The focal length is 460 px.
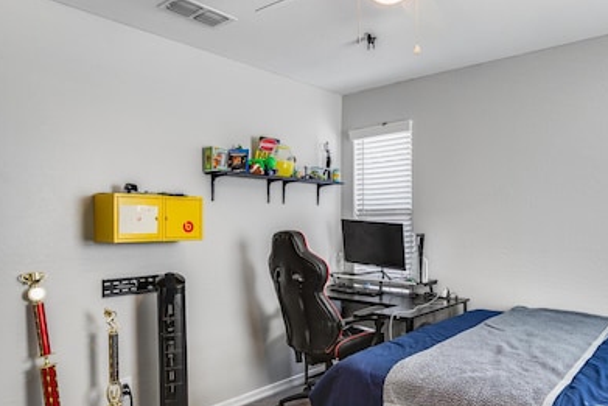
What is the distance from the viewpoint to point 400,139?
3.94 m

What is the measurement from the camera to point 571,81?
2.95 m

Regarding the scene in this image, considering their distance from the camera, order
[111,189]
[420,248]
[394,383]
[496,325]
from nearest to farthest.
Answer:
[394,383], [496,325], [111,189], [420,248]

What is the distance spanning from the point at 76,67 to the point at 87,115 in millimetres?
268

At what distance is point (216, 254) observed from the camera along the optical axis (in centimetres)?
339

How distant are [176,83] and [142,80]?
0.23 m

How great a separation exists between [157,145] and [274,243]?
98 cm

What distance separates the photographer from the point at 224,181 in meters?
3.48

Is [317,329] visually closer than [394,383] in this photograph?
No

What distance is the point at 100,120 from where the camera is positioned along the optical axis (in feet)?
9.54

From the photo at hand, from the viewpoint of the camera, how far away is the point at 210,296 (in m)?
3.33

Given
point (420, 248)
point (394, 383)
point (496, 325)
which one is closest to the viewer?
point (394, 383)

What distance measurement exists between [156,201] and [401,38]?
6.21 feet

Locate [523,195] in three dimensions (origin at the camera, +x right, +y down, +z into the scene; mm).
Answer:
(1591, -56, 3140)

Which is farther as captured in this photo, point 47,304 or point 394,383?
point 47,304

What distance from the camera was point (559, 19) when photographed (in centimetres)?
264

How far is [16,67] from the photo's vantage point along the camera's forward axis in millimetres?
2639

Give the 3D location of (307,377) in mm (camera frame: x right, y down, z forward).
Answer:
(36, 1401, 3617)

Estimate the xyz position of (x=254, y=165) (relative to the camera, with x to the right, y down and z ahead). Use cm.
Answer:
(-34, -26, 345)

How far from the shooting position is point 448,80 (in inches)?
142

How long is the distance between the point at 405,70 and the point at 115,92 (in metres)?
2.09

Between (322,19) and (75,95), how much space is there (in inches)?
58.3
